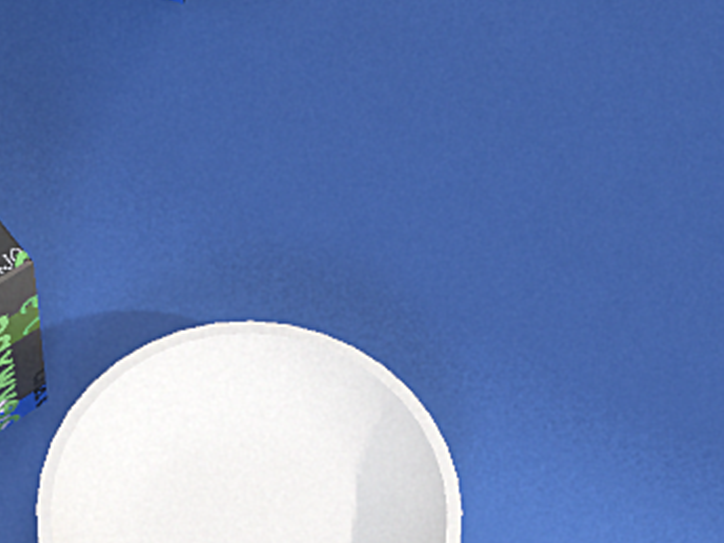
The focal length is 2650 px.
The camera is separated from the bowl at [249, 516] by 0.582 m.
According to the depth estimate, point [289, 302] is 0.613 m from the camera.
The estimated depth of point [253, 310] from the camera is 0.611 m.
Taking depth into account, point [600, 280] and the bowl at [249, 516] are 0.103 m apart.
